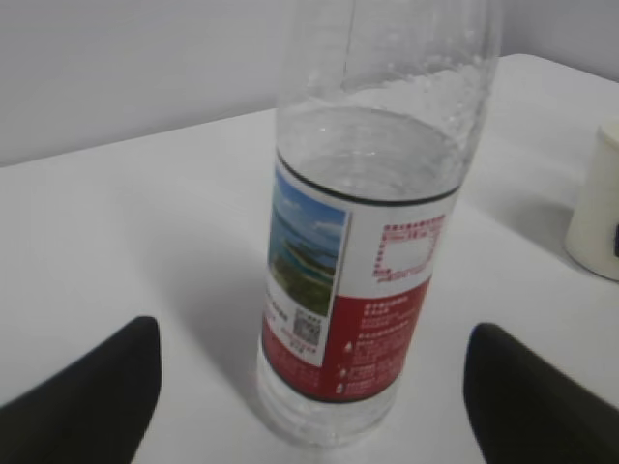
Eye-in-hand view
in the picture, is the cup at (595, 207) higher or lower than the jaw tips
Higher
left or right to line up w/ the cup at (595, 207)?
Right
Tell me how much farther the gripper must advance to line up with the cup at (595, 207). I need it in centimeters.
Approx. 23.6 centimeters
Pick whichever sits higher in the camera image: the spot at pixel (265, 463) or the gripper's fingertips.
The gripper's fingertips
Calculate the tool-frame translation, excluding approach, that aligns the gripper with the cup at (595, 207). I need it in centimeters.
Right by 20.6 centimeters and down by 4.4 centimeters
